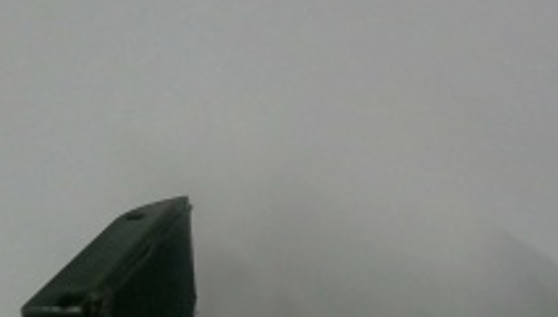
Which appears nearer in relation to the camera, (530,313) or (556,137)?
(530,313)

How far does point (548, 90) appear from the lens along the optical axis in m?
0.185

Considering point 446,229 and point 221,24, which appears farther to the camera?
point 221,24

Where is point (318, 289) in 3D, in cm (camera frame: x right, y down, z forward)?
(1.0, 3.2, 13.8)

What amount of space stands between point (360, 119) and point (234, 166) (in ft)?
0.137

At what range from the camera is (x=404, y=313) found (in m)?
0.135

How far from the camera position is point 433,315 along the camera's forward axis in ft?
0.440

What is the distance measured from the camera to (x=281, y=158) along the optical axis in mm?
163

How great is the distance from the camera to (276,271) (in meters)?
0.141

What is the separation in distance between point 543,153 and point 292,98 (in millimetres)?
79

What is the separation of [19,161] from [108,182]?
0.082ft

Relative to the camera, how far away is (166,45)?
19.0 cm

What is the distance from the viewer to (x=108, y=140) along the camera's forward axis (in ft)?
0.541

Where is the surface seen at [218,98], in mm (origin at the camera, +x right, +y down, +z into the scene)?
(-18, -18, 177)

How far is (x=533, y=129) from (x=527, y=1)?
68 millimetres

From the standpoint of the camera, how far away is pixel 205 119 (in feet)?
0.563

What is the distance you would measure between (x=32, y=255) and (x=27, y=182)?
2.3 cm

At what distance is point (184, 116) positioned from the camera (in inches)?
6.76

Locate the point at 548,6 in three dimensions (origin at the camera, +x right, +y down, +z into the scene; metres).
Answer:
(0.104, -0.058, 0.214)

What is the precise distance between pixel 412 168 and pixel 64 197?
0.095 metres
